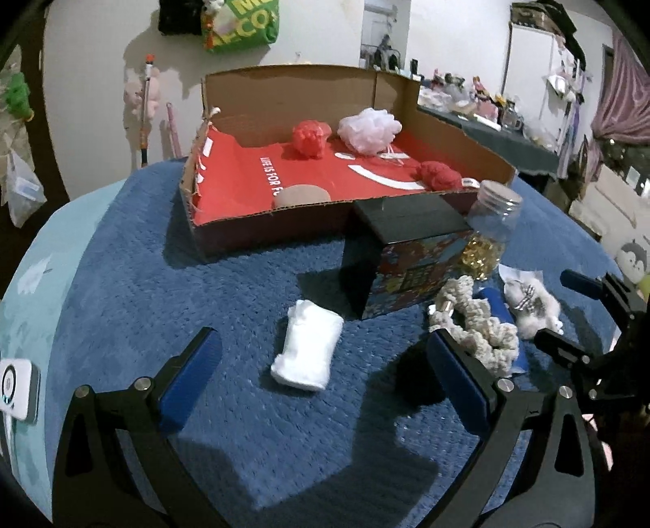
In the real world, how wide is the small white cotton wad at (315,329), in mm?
It's about 26 mm across.
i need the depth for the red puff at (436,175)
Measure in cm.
I'd say 27.8 cm.
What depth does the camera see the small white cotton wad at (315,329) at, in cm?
12.7 cm from the camera.
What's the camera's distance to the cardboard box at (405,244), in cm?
11.7 cm.
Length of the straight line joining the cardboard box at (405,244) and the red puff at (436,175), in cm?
approx 21.4 cm
